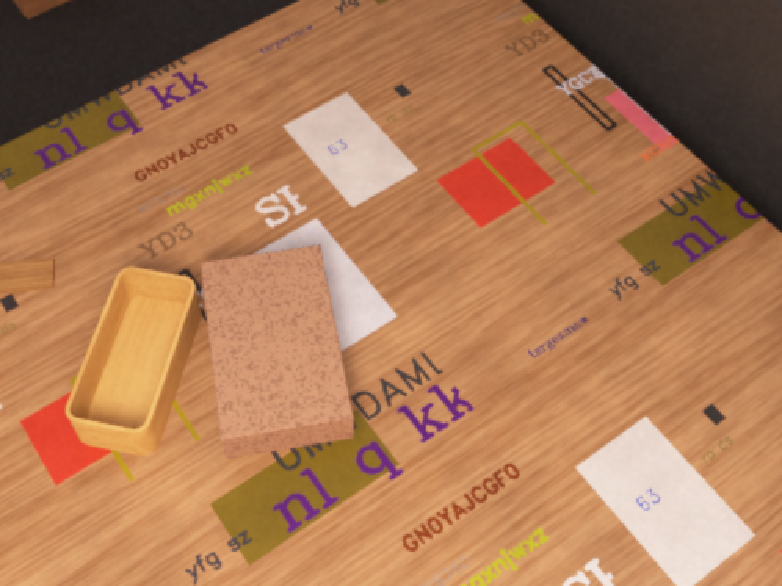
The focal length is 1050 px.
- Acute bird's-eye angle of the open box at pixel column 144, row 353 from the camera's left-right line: 79 deg
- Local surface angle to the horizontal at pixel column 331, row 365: 0 deg
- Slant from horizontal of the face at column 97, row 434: 90 deg
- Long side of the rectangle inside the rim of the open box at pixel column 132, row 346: 4.5 inches
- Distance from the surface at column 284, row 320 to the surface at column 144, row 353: 4.2 inches
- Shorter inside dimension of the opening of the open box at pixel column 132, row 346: 2.0 inches
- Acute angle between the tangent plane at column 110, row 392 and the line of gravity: 90 deg
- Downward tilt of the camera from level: 59 deg
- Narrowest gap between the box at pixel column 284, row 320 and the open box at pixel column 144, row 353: 0.2 inches
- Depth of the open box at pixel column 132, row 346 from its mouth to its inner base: 1.4 inches
